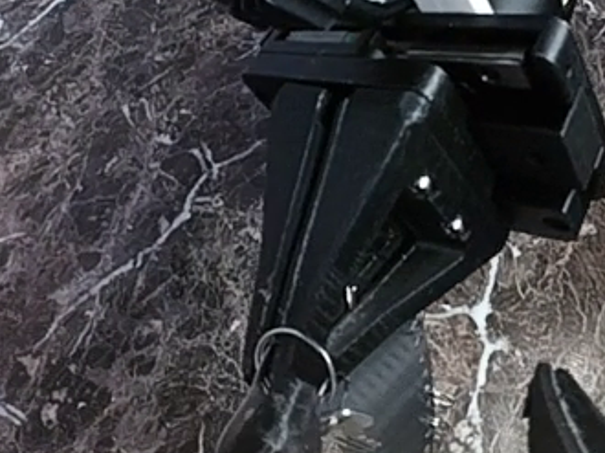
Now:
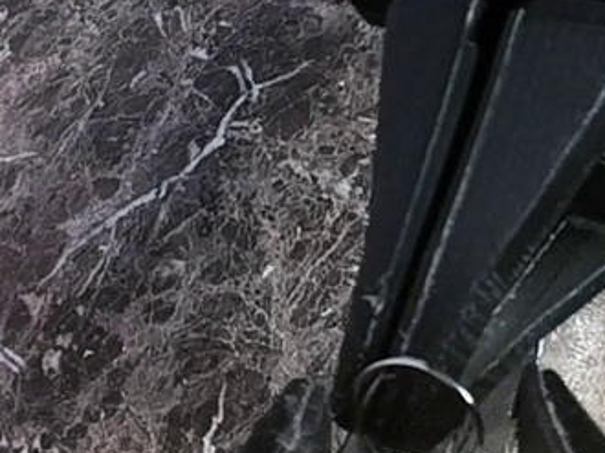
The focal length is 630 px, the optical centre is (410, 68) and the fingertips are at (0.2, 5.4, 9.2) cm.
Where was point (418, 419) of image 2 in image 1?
[296, 371]
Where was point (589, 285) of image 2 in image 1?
[427, 287]
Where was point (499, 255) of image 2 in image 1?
[335, 256]
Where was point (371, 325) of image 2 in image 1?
[263, 310]
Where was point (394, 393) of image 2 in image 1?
[279, 354]
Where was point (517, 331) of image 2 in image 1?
[372, 319]
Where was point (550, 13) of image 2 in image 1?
[363, 100]
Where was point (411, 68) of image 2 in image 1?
[285, 141]
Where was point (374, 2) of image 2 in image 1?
[275, 95]
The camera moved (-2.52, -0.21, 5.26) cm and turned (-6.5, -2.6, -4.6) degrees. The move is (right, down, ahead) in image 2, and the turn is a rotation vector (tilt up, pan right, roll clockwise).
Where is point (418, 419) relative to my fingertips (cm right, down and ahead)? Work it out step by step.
Match in image 1: (296, 371)
Lens distortion: noticeable, but triangulation still works here
With the camera's turn undone = (296, 371) rotated by (6.5, 2.6, 4.6) degrees = (310, 277)
Parallax in y = 277 - 419 = -142 px
Pixels from centre = 277 - 68 = 209 px
Depth = (focal length · move down - pixels from centre · move ahead) / parallax = (630 · (-0.21) - 209 · 5.26) / (-142) = (-132.3 - 1099.34) / (-142) = -1231.64 / (-142) = 8.7 cm
Right of the camera ≈ 0.1 cm
Down from the camera ≈ 5.4 cm
Offset = (right, down, depth) - fingertips = (0.1, 5.4, 8.7) - (0.2, 5.4, 9.2) = (-0.1, 0.0, -0.5) cm
Between the fingers? yes
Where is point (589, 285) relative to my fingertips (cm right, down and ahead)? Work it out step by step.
Match in image 1: (427, 287)
Lens distortion: too large to triangulate
Estimated depth ≈ 11.6 cm
Right of the camera ≈ 3.5 cm
Down from the camera ≈ 4.3 cm
Offset = (right, down, depth) - fingertips = (3.5, 4.3, 11.6) - (0.2, 5.4, 9.2) = (3.3, -1.1, 2.4) cm
Between the fingers? no
